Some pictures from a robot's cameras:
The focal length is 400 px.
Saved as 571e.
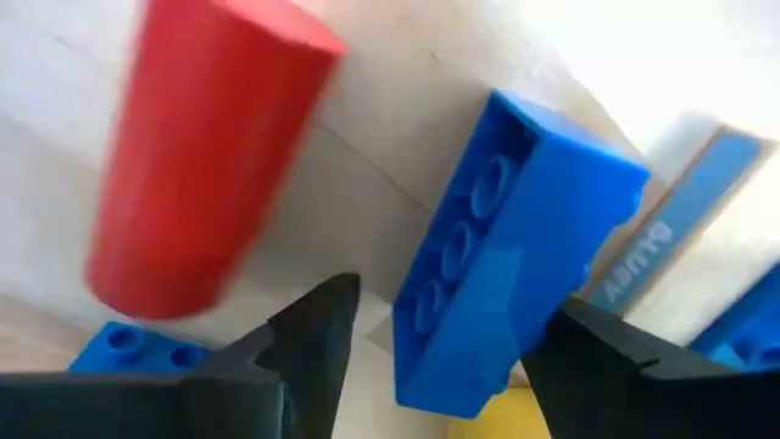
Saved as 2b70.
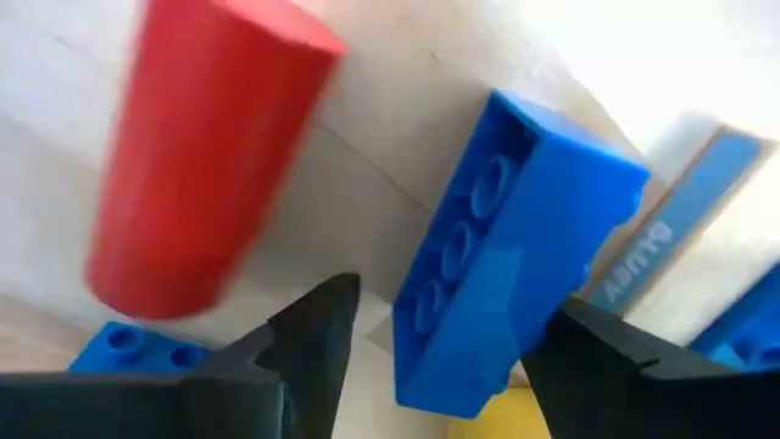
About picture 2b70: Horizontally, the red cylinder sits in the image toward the left.
